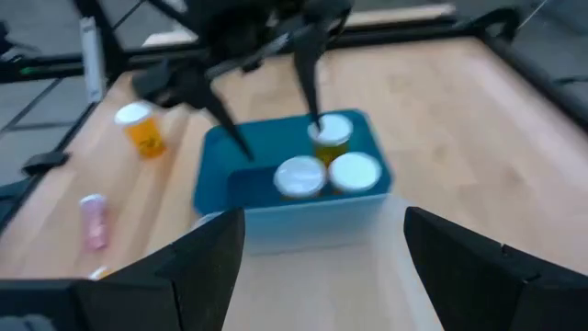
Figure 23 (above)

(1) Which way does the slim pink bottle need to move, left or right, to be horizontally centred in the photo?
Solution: right
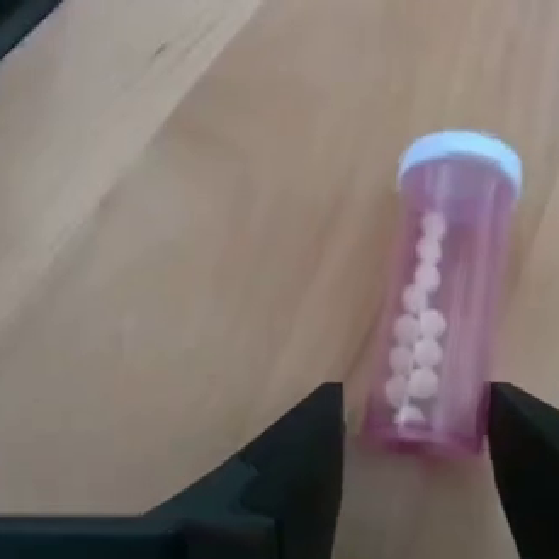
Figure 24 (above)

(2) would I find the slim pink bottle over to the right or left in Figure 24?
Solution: right
